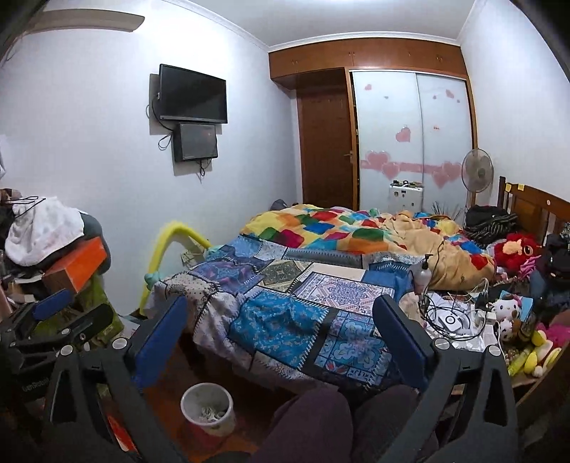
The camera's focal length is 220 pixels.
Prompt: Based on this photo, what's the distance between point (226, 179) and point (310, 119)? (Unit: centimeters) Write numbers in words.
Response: one hundred eighty-seven centimetres

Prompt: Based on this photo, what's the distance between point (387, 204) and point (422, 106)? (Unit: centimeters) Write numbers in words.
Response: one hundred twenty-eight centimetres

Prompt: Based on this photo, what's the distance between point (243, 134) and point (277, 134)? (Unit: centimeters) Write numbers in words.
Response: seventy-eight centimetres

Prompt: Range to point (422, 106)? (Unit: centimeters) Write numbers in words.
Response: one hundred seventy-five centimetres

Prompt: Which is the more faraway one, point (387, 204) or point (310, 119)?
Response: point (310, 119)

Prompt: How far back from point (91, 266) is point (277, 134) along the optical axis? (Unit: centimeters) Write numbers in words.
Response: two hundred fifteen centimetres

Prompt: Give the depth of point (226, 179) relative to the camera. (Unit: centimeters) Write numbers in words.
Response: one hundred ninety-four centimetres

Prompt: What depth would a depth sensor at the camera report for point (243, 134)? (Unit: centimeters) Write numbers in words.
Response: two hundred nine centimetres

